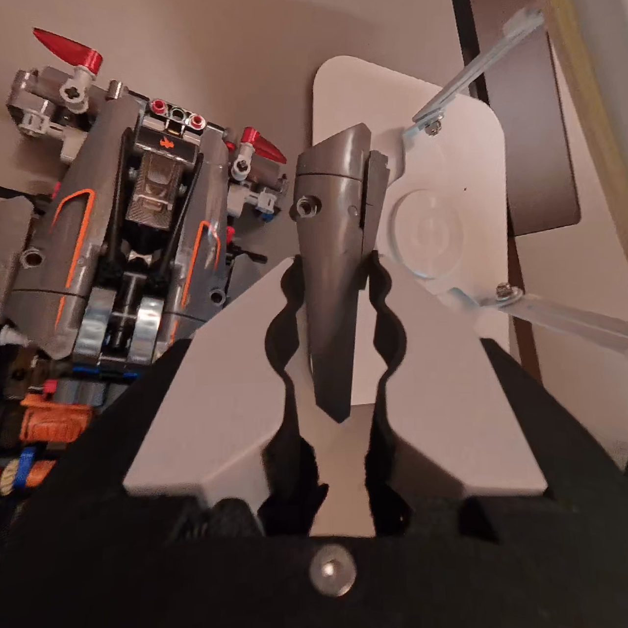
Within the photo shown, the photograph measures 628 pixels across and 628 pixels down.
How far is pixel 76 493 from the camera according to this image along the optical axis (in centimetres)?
6.5

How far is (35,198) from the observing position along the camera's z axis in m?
0.158

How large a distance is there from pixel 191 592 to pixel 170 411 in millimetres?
34

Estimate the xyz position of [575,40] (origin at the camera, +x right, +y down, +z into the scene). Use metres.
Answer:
(0.078, -0.081, 0.109)

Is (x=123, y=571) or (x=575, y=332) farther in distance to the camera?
(x=575, y=332)

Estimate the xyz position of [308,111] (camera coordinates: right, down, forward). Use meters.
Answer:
(-0.003, -0.129, 0.244)

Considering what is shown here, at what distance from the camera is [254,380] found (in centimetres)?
8.4

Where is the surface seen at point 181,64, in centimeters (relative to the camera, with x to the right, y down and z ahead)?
(-7.2, -13.7, 21.5)

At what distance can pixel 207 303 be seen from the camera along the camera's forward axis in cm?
16.7

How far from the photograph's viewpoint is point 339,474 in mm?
250

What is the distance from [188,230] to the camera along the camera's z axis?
0.165 m

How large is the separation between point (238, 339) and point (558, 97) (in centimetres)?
40.4

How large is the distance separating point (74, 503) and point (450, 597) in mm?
55

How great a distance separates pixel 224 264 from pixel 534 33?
0.362 metres

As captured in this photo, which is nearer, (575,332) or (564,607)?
(564,607)

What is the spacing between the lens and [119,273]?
149 mm

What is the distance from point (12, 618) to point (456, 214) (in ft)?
0.938

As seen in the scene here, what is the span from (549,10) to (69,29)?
0.213m

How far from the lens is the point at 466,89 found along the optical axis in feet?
0.970

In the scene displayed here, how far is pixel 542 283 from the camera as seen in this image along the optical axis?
1.078ft
